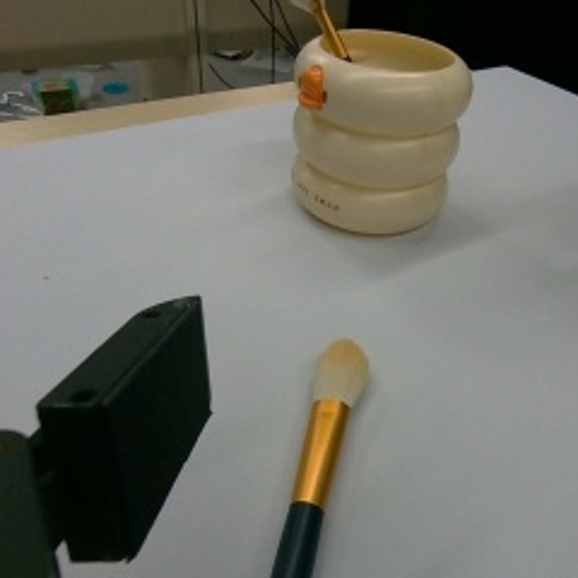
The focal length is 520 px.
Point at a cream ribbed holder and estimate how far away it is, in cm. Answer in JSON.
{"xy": [384, 102], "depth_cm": 26.8}
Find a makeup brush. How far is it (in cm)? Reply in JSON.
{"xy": [340, 372], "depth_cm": 22.6}
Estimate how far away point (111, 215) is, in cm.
31.8
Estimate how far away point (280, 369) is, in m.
0.240
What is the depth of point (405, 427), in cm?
22.4
